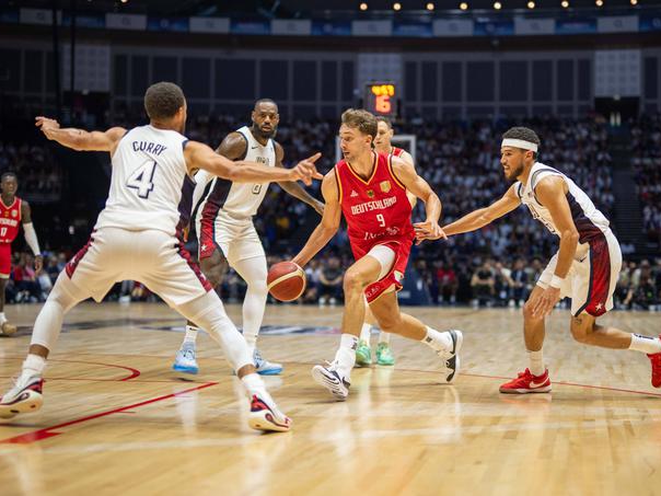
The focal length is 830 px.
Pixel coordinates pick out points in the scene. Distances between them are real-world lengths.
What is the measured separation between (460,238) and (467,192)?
123 inches

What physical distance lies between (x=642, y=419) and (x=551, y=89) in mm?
31242

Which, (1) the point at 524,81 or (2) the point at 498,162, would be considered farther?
(1) the point at 524,81

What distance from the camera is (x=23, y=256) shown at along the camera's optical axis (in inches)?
750

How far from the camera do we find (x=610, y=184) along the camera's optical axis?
27334 millimetres

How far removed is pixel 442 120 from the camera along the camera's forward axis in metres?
32.5

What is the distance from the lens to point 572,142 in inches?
1189

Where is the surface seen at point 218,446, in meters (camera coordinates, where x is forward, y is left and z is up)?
(4.01, 0.54, -0.96)

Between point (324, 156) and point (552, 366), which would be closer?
point (552, 366)

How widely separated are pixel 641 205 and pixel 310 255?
22.9 metres

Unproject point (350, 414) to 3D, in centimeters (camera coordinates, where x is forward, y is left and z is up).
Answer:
(498, -12, -100)

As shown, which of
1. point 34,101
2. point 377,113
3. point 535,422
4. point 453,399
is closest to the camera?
point 535,422

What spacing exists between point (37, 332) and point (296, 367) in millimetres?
3234

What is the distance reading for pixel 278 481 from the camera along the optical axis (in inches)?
132

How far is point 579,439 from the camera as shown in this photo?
4.31 m

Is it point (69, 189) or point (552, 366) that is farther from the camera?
point (69, 189)

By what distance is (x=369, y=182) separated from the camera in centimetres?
612

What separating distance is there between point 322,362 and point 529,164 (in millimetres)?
2897

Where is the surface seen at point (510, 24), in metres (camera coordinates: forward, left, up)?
(32.29, -7.02, 8.71)

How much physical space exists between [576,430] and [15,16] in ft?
102

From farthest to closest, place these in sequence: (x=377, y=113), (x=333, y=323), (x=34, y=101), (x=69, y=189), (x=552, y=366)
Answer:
(x=34, y=101)
(x=69, y=189)
(x=377, y=113)
(x=333, y=323)
(x=552, y=366)

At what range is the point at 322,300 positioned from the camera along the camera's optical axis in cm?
2031

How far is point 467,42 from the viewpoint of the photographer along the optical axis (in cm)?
3383
